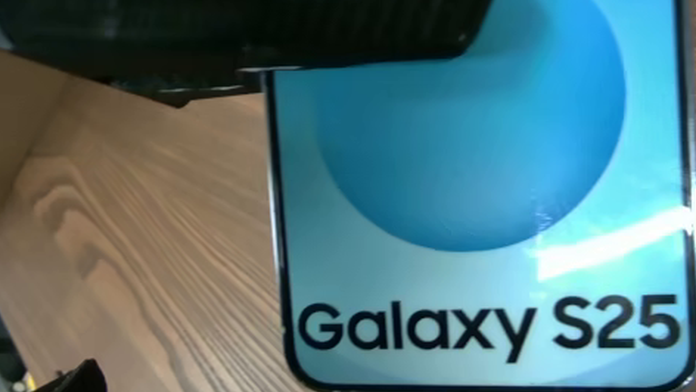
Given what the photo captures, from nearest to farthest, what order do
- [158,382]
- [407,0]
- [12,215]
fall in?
[407,0]
[158,382]
[12,215]

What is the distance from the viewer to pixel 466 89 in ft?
0.256

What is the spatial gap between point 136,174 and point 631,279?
0.587 meters

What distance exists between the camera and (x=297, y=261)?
0.279 feet

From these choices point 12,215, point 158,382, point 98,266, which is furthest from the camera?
point 12,215

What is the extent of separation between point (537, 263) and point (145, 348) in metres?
0.484

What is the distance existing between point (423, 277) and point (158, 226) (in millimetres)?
495

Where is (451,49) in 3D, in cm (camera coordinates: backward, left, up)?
(-7.4, -1.6, 2.2)

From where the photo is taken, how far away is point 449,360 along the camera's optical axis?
81mm

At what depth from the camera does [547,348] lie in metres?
0.078

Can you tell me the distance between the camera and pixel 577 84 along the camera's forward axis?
0.248 ft

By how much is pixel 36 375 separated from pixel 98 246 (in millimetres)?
176

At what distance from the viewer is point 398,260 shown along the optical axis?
0.269 ft

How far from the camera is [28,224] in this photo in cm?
68.9

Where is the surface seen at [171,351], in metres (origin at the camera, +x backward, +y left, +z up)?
(-0.454, 0.172, -0.151)

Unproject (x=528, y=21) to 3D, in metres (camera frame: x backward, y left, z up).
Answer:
(-0.076, -0.028, 0.027)

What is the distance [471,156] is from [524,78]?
0.014 meters

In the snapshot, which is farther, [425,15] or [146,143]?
[146,143]

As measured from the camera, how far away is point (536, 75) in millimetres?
76

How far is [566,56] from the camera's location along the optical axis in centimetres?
7.5

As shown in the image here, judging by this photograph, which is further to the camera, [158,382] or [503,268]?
[158,382]

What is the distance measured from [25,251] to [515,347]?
0.771 meters

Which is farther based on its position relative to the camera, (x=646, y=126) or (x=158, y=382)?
(x=158, y=382)
